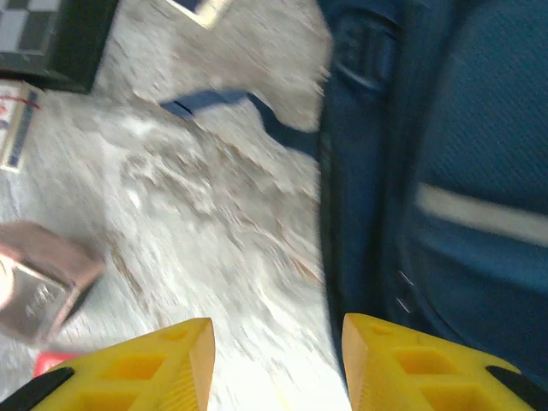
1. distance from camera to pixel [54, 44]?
28.8 cm.
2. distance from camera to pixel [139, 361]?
7.2 cm.
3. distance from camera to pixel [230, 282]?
23.2 cm.
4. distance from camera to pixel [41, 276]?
22.2 cm.
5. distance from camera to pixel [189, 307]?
24.1 cm.
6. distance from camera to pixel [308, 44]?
23.8 cm.
